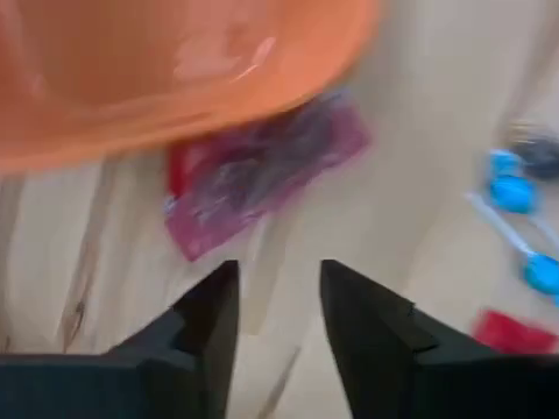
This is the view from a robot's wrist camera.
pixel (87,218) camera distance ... 7.1 inches
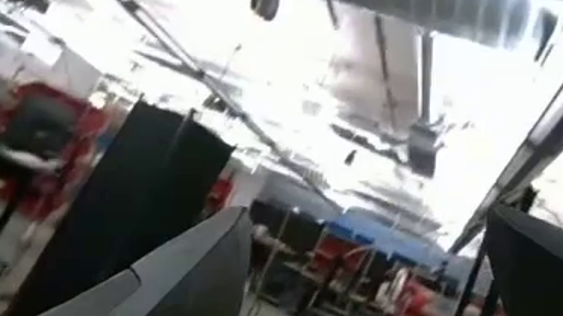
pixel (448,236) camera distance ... 206.3 inches
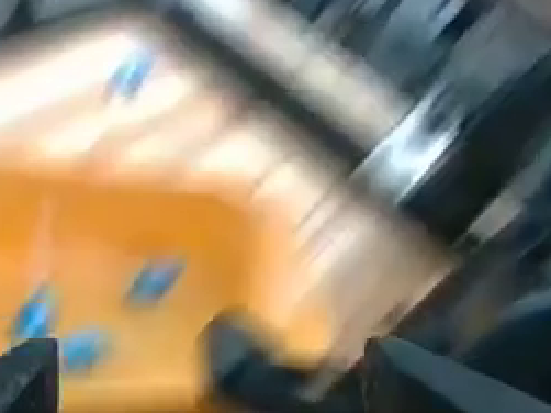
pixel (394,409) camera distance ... 3.9 inches
